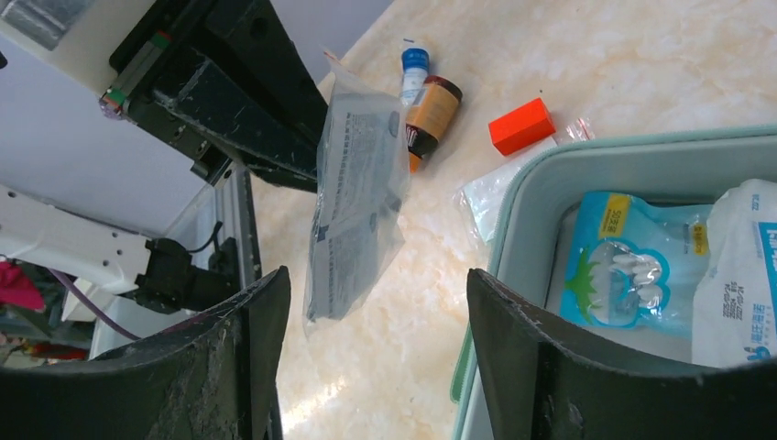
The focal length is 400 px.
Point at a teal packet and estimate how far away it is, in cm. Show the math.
Position in the image: (640, 247)
Opposite edges: (628, 327), (645, 202)
Span in pixels = sqrt((645 - 628)^2 + (327 - 202)^2) = 126 px
Actual span: about 8.0 cm
Depth = focal length * actual span / span in pixels = 400 * 8.0 / 126 = 25.4 cm
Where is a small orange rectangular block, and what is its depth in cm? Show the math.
Position in the image: (521, 127)
Opposite edges: (492, 142), (548, 114)
Span in pixels = sqrt((548 - 492)^2 + (142 - 114)^2) = 63 px
Actual span: about 5.2 cm
Depth = focal length * actual span / span in pixels = 400 * 5.2 / 63 = 33.0 cm
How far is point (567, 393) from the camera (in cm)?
6.9
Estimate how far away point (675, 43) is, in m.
0.307
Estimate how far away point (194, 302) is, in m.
0.555
